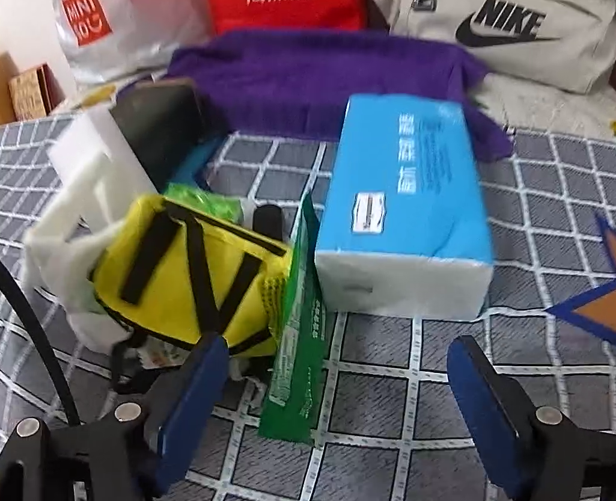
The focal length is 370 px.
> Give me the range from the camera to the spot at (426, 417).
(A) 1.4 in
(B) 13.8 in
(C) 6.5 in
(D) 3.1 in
(C)
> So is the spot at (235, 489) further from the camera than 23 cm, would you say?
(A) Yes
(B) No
(B)
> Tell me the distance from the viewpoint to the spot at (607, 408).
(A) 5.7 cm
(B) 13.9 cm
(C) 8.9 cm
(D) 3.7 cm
(B)
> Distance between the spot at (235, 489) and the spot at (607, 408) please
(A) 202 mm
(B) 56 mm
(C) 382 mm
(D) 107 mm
(A)
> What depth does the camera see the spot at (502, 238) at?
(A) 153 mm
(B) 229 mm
(B)
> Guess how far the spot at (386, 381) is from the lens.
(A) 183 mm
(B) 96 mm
(A)
